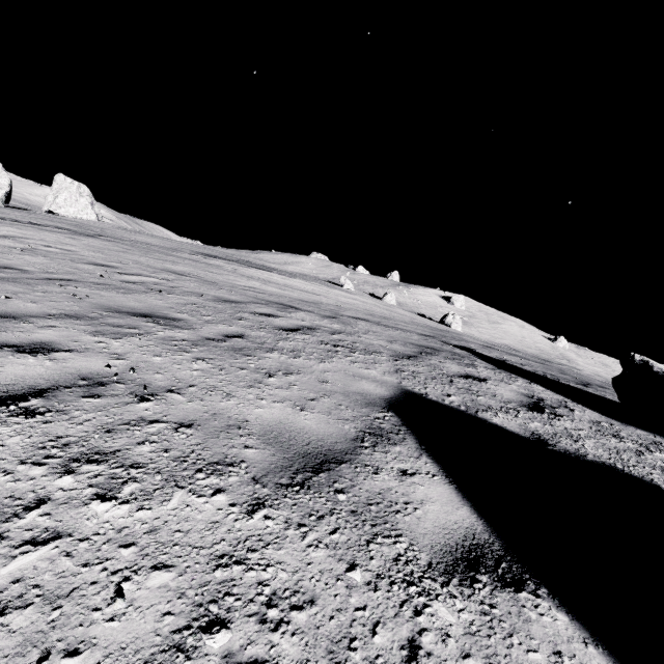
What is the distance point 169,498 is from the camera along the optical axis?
179cm

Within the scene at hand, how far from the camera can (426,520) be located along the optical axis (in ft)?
6.68

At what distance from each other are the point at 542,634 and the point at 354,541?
35.4 inches

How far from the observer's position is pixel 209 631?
126cm

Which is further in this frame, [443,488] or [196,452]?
[443,488]

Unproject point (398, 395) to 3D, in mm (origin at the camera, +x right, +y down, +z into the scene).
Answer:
(813, 776, 4035)

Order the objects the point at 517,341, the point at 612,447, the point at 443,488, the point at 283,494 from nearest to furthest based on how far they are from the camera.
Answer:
the point at 283,494
the point at 443,488
the point at 612,447
the point at 517,341

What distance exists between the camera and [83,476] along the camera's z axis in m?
1.83

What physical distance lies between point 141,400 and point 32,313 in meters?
2.66

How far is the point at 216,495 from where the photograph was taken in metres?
1.87

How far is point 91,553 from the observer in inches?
57.0

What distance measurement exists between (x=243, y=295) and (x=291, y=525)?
24.9 ft

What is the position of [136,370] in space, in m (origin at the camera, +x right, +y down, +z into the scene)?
(-1.86, 0.37, 3.16)

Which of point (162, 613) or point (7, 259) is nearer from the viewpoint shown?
point (162, 613)

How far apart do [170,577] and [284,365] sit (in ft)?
9.37

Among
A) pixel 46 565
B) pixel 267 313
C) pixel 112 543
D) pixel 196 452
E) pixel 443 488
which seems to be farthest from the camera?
pixel 267 313

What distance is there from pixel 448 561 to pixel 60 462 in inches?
87.5

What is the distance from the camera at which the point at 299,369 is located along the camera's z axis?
4.17 meters

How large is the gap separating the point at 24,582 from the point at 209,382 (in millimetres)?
2023

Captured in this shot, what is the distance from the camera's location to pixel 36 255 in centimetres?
823

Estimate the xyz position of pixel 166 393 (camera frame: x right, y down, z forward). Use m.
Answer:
(-1.43, 0.53, 2.86)

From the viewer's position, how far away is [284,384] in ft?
11.9
